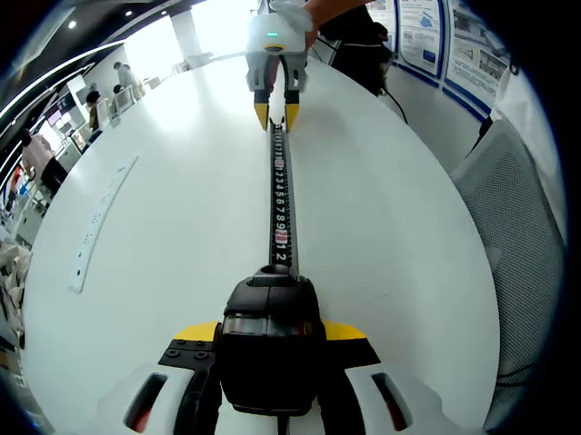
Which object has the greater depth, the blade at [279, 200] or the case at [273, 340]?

The blade

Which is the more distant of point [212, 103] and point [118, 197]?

Point [212, 103]

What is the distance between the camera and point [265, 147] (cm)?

26.6 cm

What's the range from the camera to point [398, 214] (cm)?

19.2 cm

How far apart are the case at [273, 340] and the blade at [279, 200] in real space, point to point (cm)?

14.9 cm

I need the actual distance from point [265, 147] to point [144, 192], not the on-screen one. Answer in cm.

19.9 cm

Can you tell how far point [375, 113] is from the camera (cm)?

34.3 cm

